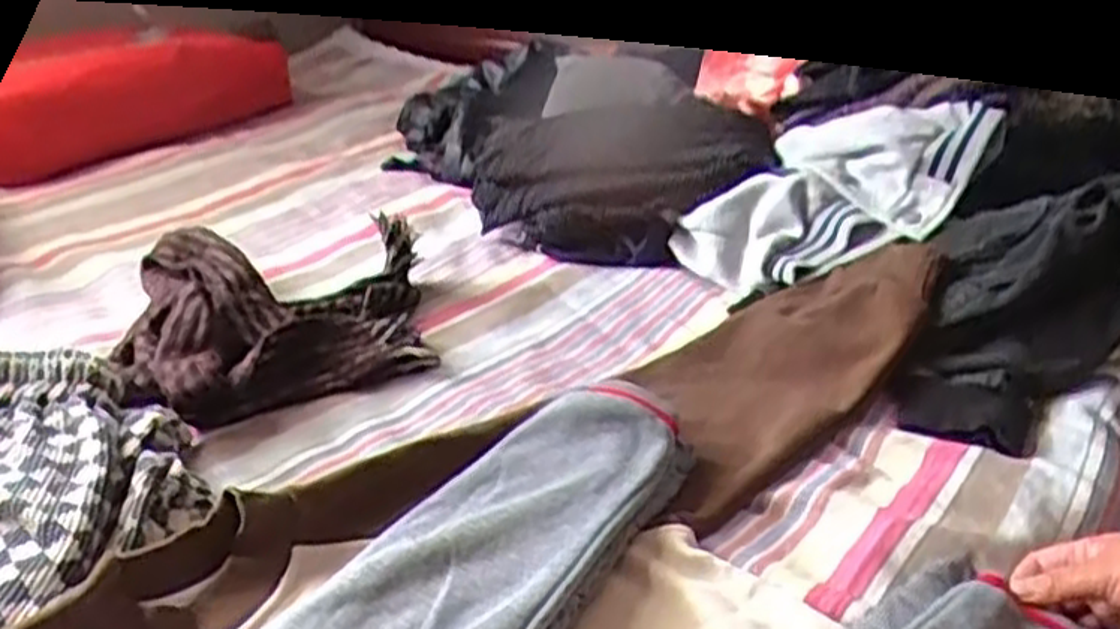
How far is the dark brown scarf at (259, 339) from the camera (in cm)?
86.9
